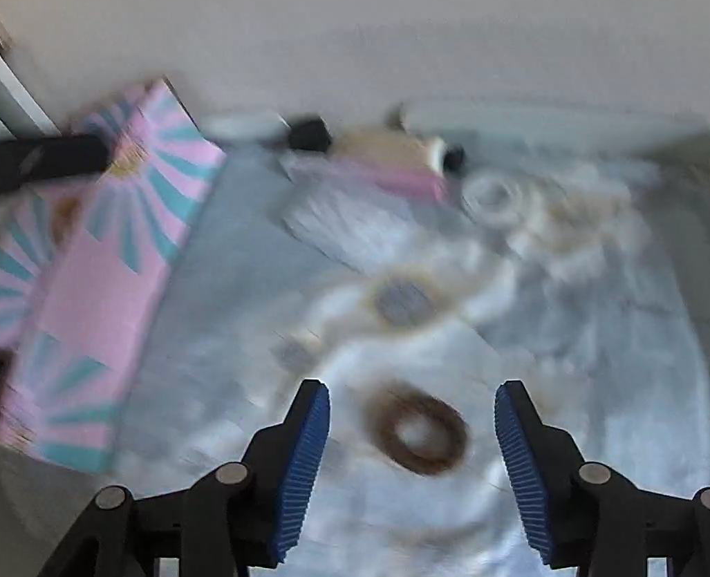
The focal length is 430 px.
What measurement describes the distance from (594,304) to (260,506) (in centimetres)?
20.1

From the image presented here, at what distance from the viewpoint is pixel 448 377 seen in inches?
8.35

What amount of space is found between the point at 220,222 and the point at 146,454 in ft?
0.579

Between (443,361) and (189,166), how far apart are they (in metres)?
0.268

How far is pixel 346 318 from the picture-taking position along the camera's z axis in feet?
0.790

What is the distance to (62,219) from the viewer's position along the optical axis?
0.367 meters

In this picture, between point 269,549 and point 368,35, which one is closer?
point 269,549

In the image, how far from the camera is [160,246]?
1.024 ft

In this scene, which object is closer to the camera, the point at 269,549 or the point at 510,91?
the point at 269,549

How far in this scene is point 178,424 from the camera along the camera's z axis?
246 millimetres

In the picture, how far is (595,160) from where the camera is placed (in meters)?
0.247

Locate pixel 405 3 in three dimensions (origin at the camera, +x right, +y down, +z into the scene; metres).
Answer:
(0.025, -0.173, 0.216)

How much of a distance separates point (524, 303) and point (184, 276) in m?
0.234

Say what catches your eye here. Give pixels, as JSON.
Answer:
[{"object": "brown ring", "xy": [423, 430]}, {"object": "clear ring", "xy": [493, 192]}]

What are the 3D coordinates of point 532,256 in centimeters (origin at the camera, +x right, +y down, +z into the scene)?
(10.1, -1.8, 23.0)

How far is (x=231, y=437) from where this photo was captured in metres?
0.231

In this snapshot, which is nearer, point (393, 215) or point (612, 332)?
point (612, 332)

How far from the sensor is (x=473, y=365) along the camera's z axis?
0.692ft
